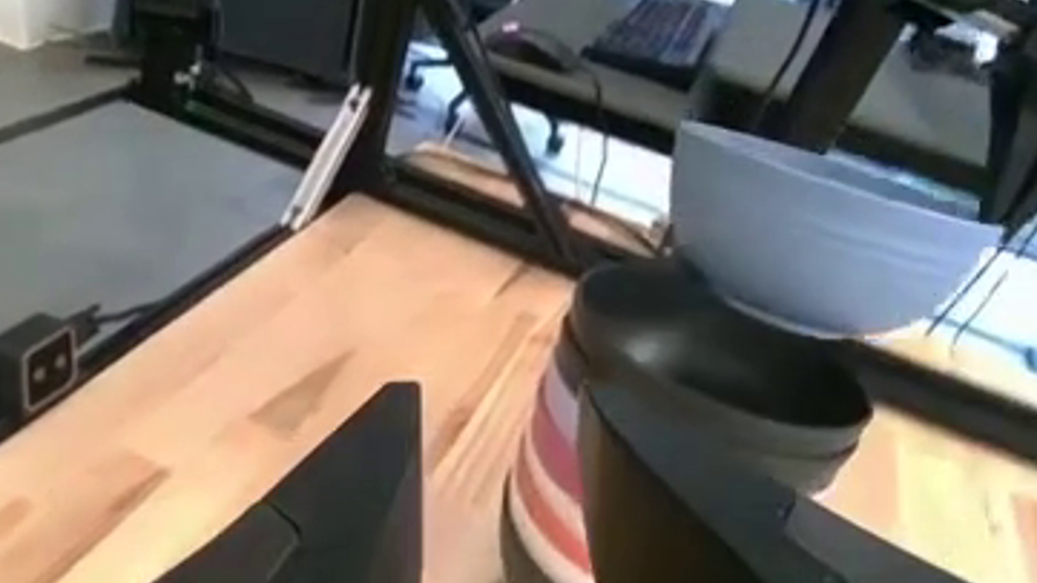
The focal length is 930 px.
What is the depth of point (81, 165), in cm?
266.7
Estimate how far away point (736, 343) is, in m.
0.444
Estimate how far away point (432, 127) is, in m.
1.009
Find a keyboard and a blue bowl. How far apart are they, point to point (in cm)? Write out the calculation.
Keyboard: pixel (650, 44), depth ≈ 134.4 cm
Blue bowl: pixel (828, 248), depth ≈ 39.1 cm
Gap across the image ≈ 34.4 cm
Depth gap = 134.4 − 39.1 = 95.3 cm
Total distance = √(gap across the image² + depth gap²) = √(34.4² + 95.3²) = 101.3 cm
